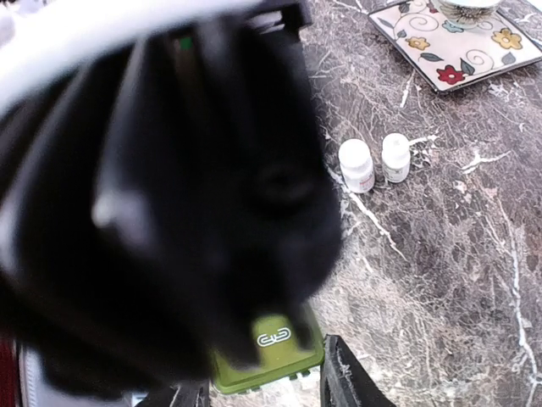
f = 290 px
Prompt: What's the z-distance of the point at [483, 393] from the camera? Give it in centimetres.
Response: In camera coordinates, the point at [483, 393] has a depth of 17.1 centimetres.

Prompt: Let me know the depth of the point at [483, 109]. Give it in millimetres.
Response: Looking through the camera, the point at [483, 109] is about 269 millimetres away.

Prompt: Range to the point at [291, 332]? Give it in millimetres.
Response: The distance between the lens and the point at [291, 332] is 92 millimetres.

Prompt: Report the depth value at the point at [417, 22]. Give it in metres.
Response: The z-distance from the camera to the point at [417, 22] is 0.346 metres.

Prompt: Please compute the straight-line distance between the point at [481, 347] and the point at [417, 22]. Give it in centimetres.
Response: In the real scene, the point at [481, 347] and the point at [417, 22] are separated by 44.1 centimetres, point to point.

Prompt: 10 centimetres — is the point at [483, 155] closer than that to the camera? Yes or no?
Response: no

